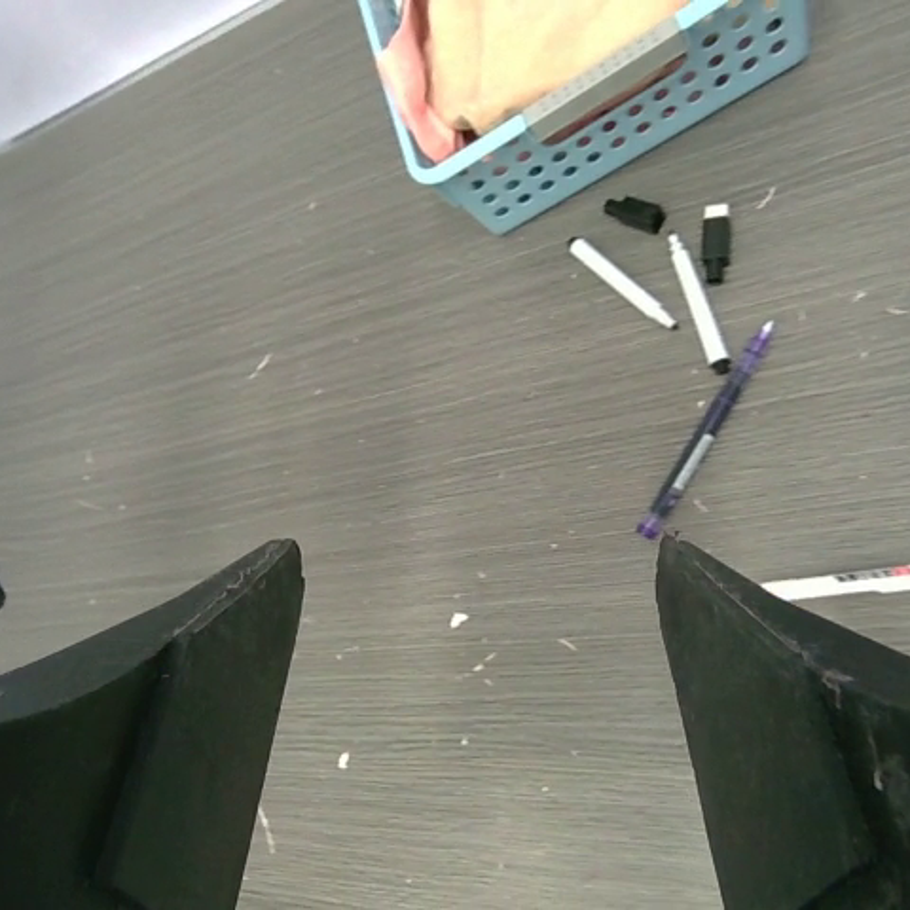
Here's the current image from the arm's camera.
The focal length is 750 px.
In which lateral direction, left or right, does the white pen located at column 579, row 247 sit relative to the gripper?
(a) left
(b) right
(b)

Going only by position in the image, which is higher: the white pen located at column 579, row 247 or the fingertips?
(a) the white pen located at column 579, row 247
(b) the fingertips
(a)

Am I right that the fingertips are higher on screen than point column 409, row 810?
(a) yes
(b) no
(a)

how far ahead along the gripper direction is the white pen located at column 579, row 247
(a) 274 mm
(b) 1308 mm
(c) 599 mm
(a)

